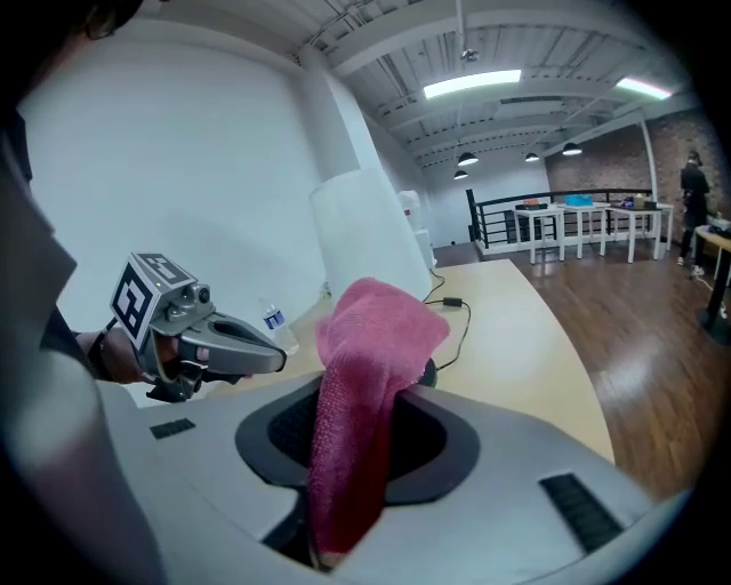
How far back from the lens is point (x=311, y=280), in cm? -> 99.8 cm
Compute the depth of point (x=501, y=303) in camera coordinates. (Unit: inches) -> 17.5 in
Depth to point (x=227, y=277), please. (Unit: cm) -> 60.2 cm
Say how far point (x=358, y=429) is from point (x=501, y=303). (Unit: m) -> 0.578 m
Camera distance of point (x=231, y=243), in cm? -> 61.9 cm
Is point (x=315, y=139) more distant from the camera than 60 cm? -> Yes
